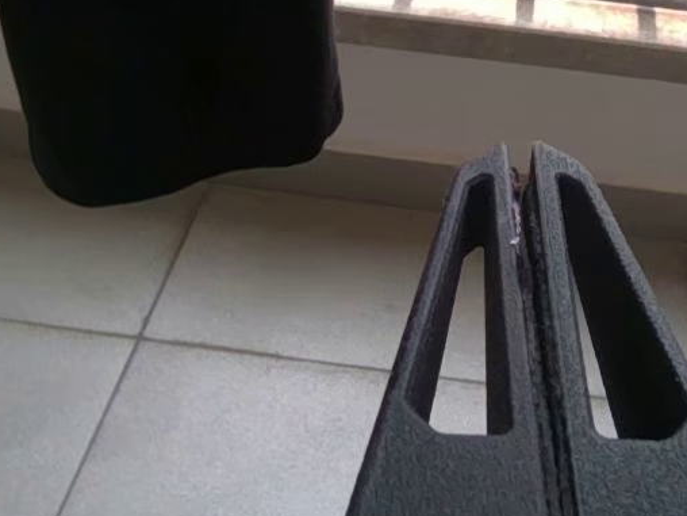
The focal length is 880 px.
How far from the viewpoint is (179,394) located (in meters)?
0.90

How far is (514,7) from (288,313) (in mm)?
401

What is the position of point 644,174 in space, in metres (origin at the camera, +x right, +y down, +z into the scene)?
(0.339, -0.095, 0.964)

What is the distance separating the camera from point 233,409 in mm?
888

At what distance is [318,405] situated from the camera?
887mm

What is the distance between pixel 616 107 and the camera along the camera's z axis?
0.90 m

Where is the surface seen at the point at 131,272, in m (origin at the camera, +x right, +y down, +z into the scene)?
(-0.233, 0.015, 1.003)

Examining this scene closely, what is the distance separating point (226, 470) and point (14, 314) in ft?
0.99

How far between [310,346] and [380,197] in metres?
0.23

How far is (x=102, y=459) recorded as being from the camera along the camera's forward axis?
0.85 metres

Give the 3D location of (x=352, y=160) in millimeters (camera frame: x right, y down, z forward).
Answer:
(9, -116, 1037)

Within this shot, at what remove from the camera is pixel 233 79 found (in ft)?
1.11

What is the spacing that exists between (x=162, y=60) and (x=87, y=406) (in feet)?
2.08

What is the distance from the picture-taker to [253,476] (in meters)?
0.84

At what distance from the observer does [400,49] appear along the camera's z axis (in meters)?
0.90

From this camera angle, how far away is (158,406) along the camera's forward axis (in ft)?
2.92
